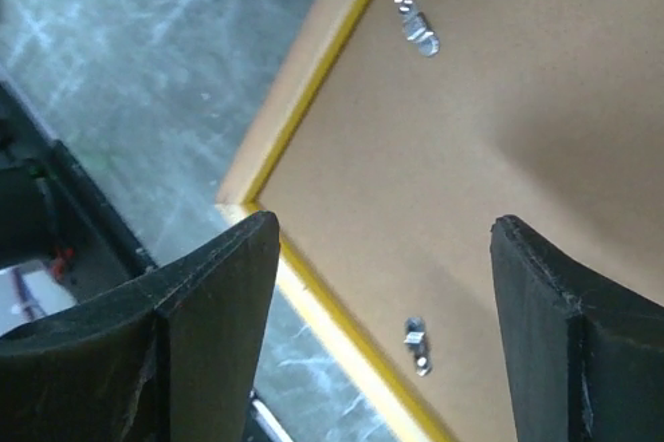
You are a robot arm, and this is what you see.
The board seen at 660,63: how far in front of the fingers, along the direction the hand points (millimetres)? Return JSON.
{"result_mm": 41}
The gripper must shift which way to line up with the board seen at 660,63, left or right? Return JSON.
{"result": "right"}
